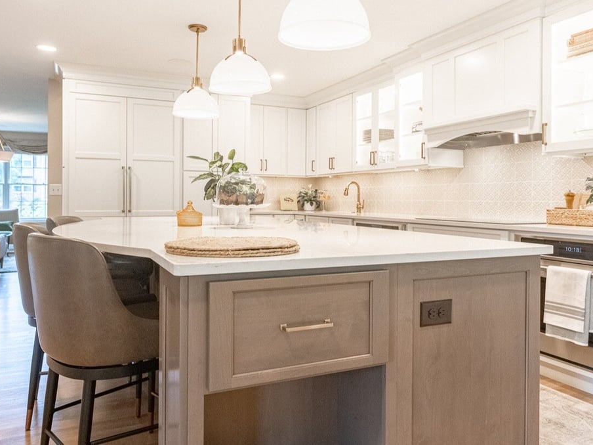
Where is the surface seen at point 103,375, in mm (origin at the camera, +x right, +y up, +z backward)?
(-603, -476, -1496)

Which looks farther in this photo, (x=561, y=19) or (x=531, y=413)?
(x=561, y=19)

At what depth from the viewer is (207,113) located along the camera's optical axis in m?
3.33

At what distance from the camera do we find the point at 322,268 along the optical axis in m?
1.28

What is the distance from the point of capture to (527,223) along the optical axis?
3.25 metres

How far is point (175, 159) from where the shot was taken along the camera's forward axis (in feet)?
17.5

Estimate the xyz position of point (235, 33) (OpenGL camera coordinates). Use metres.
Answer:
(-0.50, 1.56, -3.97)

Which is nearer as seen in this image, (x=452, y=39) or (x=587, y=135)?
(x=587, y=135)

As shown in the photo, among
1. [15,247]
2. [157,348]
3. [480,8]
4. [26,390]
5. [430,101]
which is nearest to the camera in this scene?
[157,348]

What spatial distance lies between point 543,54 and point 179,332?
10.4 feet

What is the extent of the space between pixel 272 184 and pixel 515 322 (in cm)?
512

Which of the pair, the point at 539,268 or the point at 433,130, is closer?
the point at 539,268

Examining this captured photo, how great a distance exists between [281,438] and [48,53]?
4374 mm

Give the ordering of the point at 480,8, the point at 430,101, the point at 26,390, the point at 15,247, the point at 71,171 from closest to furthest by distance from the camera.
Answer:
the point at 15,247
the point at 26,390
the point at 480,8
the point at 430,101
the point at 71,171

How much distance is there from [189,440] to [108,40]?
156 inches

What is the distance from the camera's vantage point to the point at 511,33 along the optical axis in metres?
3.42

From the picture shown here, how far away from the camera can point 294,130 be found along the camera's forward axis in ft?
20.9

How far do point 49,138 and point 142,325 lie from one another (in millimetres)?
4631

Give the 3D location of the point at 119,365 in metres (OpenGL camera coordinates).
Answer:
(-0.56, -0.45, -1.51)

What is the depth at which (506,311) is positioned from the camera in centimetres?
153

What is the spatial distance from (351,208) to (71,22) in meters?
3.63

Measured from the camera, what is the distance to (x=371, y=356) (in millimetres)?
1312

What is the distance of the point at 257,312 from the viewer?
1.17 meters
